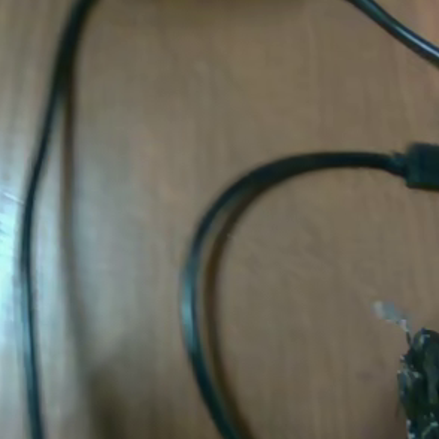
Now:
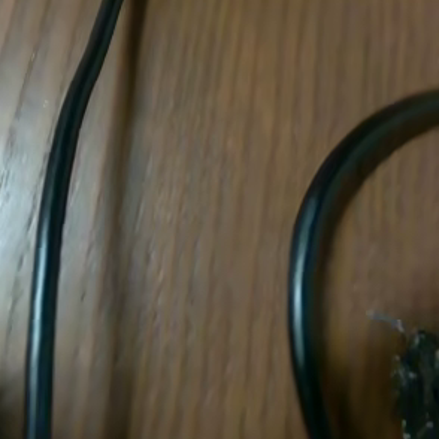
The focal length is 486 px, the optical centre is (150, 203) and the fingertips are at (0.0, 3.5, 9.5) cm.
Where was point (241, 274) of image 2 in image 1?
[157, 300]
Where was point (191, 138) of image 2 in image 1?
[117, 212]
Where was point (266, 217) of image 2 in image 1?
[170, 259]
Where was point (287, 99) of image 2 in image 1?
[178, 178]
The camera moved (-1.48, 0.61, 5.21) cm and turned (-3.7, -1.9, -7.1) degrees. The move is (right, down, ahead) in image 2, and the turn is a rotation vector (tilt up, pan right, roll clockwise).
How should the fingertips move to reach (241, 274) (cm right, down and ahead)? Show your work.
In image 1: (157, 300)
Lens distortion: small
With the camera's turn undone = (157, 300) rotated by (3.7, 1.9, 7.1) degrees = (163, 269)
Disparity in x = 163 - 241 = -78 px
Pixels from centre = 163 - 150 = 13 px
Depth = (focal length * move right - pixels from centre * move ahead) / disparity = (486 * (-1.48) - 13 * 5.21) / (-78) = (-719.28 - 67.73) / (-78) = -787.01 / (-78) = 10.1 cm
Right of the camera = (x - centre x) * depth / focal length = (241 - 150) * 10.1 / 486 = 1.9 cm
Down from the camera = (y - centre y) * depth / focal length = (274 - 203) * 10.1 / 486 = 1.5 cm
Offset = (right, down, depth) - fingertips = (1.9, 1.5, 10.1) - (0.0, 3.5, 9.5) = (1.9, -2.0, 0.6) cm
Is that point where the fingertips would close? maybe
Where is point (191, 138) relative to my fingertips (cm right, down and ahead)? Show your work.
In image 1: (117, 212)
Lens distortion: small
With the camera's turn undone = (117, 212) rotated by (3.7, 1.9, 7.1) degrees = (134, 178)
Disparity in x = 134 - 191 = -57 px
Pixels from centre = 134 - 150 = -16 px
Depth = (focal length * move right - pixels from centre * move ahead) / disparity = (486 * (-1.48) - (-16) * 5.21) / (-57) = (-719.28 - (-83.36)) / (-57) = -635.92 / (-57) = 11.2 cm
Right of the camera = (x - centre x) * depth / focal length = (191 - 150) * 11.2 / 486 = 0.9 cm
Down from the camera = (y - centre y) * depth / focal length = (138 - 203) * 11.2 / 486 = -1.5 cm
Offset = (right, down, depth) - fingertips = (0.9, -1.5, 11.2) - (0.0, 3.5, 9.5) = (0.9, -5.0, 1.7) cm
Is that point where the fingertips would close? no
